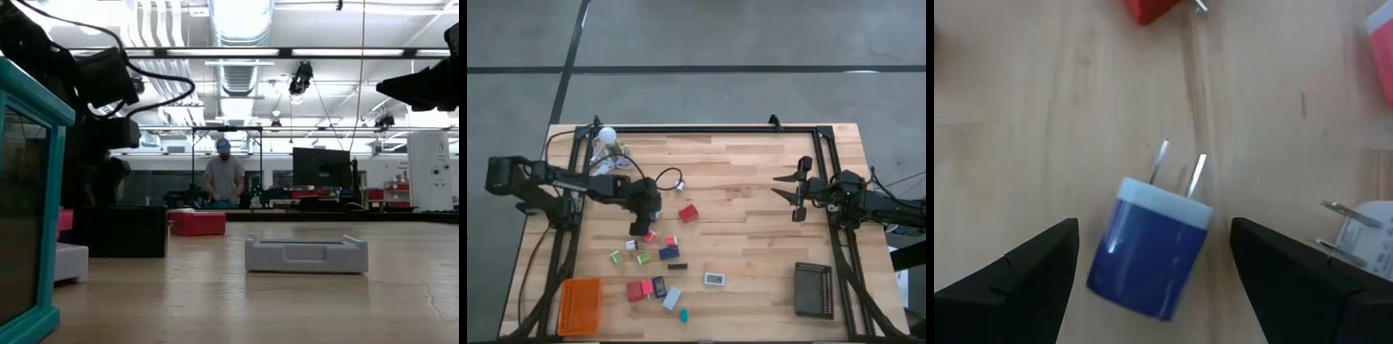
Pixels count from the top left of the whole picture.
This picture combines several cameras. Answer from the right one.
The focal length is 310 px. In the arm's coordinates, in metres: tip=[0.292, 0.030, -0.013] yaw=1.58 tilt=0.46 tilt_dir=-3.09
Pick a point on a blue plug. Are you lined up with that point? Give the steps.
Blue plug: at (1149, 245)
Spot straight below the gripper: (1157, 229)
Gap right in the image ≈ -0.004 m
Gap up in the image ≈ -0.003 m
Image right, in the arm's axes = (cos(yaw), sin(yaw)) = (cos(1.58), sin(1.58)) = (-0.009, 1.000)
Image up, in the arm's axes = (-sin(yaw), cos(yaw)) = (-1.000, -0.009)
Move = gap right × image right + gap up × image up = -0.004 × (-0.009, 1.000) + (-0.003) × (-1.000, -0.009) = (0.003, -0.004) m
Goal = tip + move = (0.292, 0.030) + (0.003, -0.004) = (0.295, 0.026) m
Distance to move = √(0.003² + (-0.004)²) = 0.005 m
Lined up (within 0.02 m)? 0.005 < 0.02, so yes
